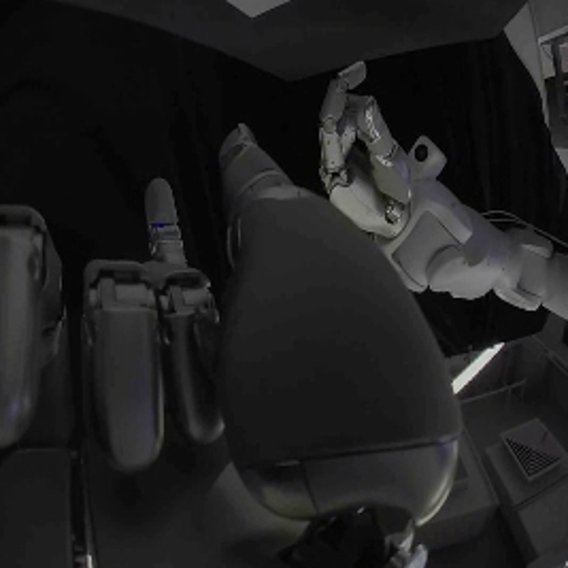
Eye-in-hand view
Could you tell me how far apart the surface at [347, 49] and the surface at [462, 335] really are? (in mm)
The distance from the surface at [347, 49] to the surface at [462, 335] is 1293 millimeters.
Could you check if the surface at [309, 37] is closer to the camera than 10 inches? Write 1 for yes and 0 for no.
0
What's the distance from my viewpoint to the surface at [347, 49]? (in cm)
The camera is separated from the surface at [347, 49] by 58.7 centimeters.
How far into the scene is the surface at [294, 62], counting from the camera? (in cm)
The distance between the lens and the surface at [294, 62] is 62.7 centimeters.
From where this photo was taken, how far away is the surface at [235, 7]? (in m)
The depth of the surface at [235, 7] is 0.321 meters.
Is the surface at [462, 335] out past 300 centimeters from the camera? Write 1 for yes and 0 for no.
0
